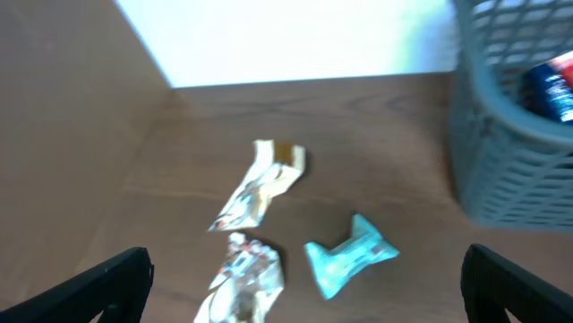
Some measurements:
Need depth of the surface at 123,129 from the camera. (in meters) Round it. 0.69 m
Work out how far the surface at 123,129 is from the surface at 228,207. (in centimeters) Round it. 34 cm
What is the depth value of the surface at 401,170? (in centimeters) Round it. 55 cm
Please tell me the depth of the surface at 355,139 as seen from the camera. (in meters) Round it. 0.61 m
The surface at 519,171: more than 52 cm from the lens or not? No
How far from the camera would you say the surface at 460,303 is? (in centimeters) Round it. 41 cm
